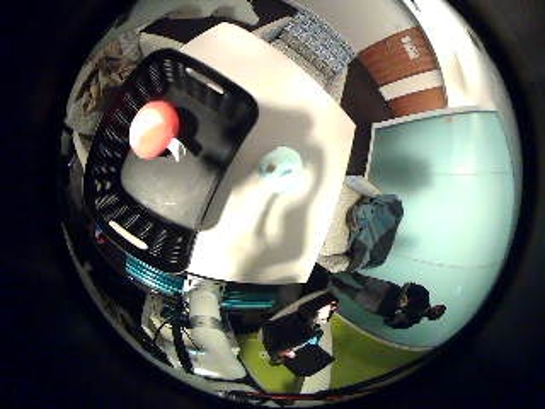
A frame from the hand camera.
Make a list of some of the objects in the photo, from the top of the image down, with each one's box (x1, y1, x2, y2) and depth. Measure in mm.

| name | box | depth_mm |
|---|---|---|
| light blue round object | [259, 147, 303, 193] | 287 |
| dark blue bag | [347, 194, 404, 271] | 1113 |

